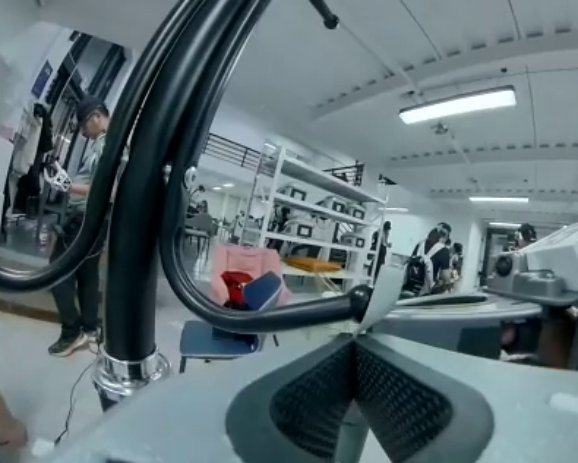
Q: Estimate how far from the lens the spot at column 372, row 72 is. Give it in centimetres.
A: 191.4 centimetres
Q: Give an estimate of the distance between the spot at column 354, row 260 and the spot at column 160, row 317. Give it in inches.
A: 118.7 inches
